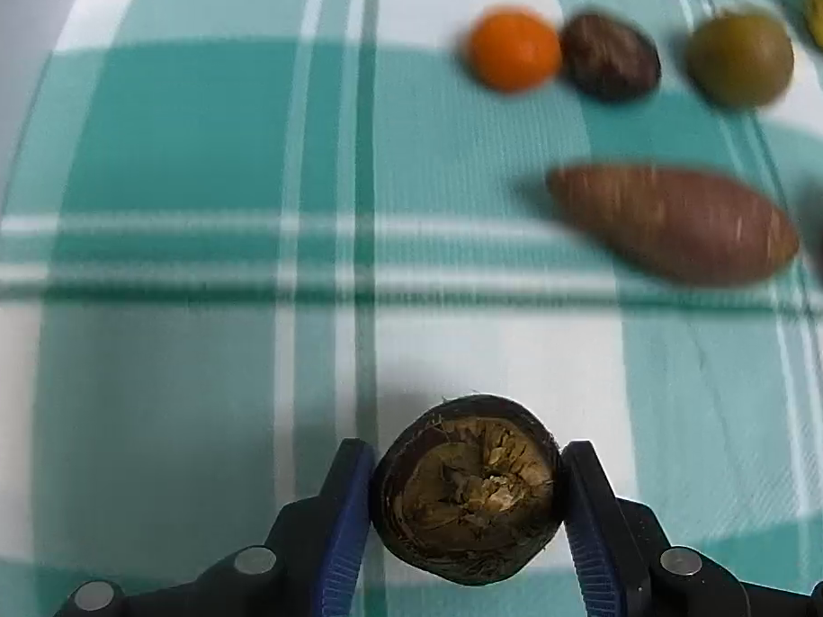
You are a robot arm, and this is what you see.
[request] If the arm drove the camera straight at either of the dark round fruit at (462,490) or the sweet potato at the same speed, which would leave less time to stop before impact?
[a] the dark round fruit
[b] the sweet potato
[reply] a
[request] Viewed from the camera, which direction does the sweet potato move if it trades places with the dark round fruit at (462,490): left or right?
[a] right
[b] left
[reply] b
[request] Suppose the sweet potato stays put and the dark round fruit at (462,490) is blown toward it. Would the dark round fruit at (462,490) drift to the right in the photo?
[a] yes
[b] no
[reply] a
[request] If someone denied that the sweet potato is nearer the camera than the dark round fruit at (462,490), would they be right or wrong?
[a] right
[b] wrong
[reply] a
